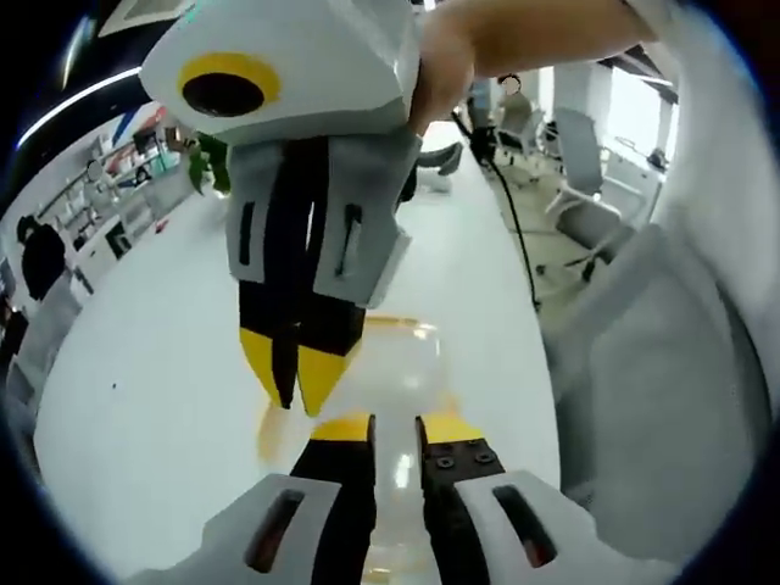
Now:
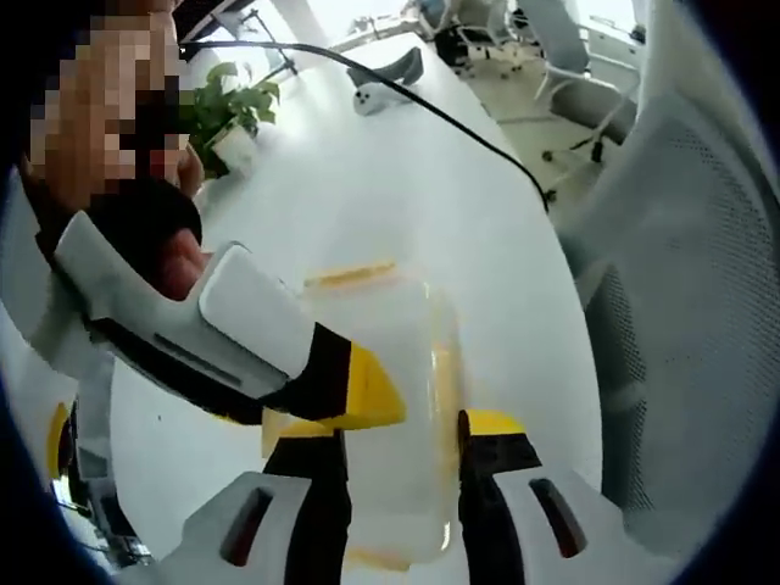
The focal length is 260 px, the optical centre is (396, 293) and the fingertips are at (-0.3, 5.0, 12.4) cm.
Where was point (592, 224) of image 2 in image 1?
[572, 328]
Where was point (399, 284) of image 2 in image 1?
[419, 337]
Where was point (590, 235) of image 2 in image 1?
[567, 339]
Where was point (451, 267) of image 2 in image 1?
[456, 335]
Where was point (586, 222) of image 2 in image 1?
[566, 327]
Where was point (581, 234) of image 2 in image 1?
[560, 338]
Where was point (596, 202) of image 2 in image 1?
[578, 310]
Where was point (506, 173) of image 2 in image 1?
[511, 267]
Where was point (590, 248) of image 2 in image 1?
[566, 350]
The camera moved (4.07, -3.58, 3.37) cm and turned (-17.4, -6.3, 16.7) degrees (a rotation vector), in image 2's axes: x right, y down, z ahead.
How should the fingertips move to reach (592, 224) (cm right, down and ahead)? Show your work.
In image 1: (572, 328)
Lens distortion: too large to triangulate
Estimated depth ≈ 16.8 cm
Right of the camera ≈ 16.7 cm
Down from the camera ≈ -5.8 cm
Offset = (right, down, depth) − fingertips = (16.7, -5.8, 16.8) − (-0.3, 5.0, 12.4) = (17.0, -10.8, 4.4) cm
Between the fingers? no
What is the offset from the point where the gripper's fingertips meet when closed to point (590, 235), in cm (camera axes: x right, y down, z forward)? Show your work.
In image 1: (567, 339)
Lens distortion: too large to triangulate
Estimated depth ≈ 17.3 cm
Right of the camera ≈ 16.7 cm
Down from the camera ≈ -5.0 cm
Offset = (right, down, depth) − fingertips = (16.7, -5.0, 17.3) − (-0.3, 5.0, 12.4) = (17.0, -10.0, 4.9) cm
Between the fingers? no
